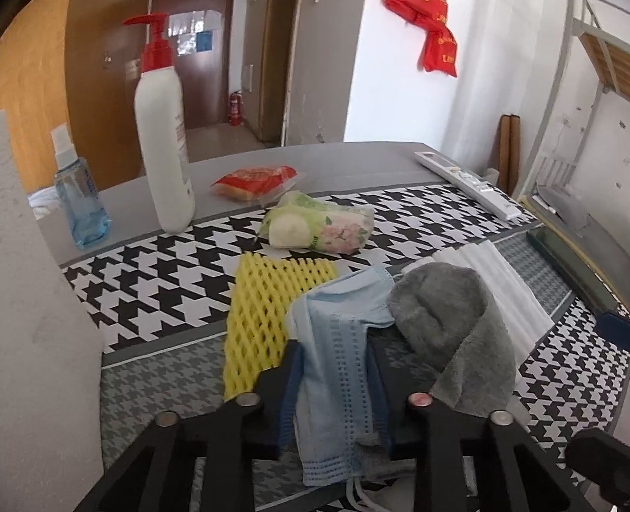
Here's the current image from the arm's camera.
Q1. So which is further, the spot at pixel [147, 305] or the spot at pixel [224, 263]?
A1. It would be the spot at pixel [224, 263].

Q2. Depth-wise, which is further back, the spot at pixel [287, 280] or the spot at pixel [348, 239]?
A2. Looks like the spot at pixel [348, 239].

Q3. Estimate the camera's range to the spot at pixel [220, 342].
A3. Roughly 6.2 inches from the viewpoint.

Q4. Please tell me the depth of the spot at pixel [321, 169] as seen from the camera.
A4. About 13.8 inches from the camera.

